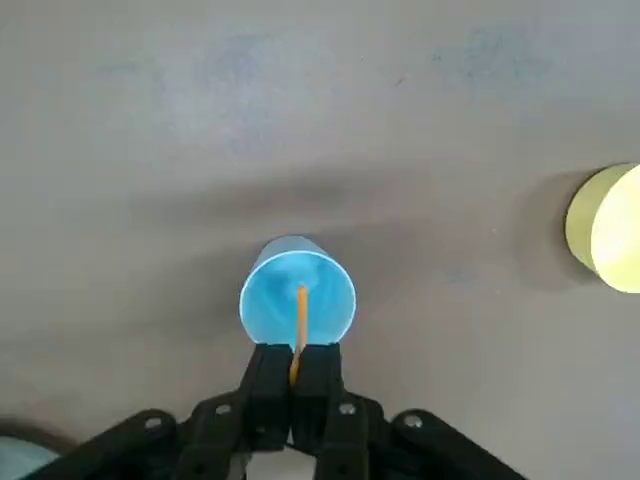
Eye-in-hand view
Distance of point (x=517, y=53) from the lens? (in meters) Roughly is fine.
0.31 meters.

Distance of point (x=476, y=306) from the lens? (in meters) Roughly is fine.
0.37 meters.

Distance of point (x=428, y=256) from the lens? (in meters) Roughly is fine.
0.34 meters.

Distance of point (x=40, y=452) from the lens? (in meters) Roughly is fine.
0.32 meters.

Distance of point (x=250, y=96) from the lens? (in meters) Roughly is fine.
0.29 meters.

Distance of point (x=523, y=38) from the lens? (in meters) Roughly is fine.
0.31 meters.

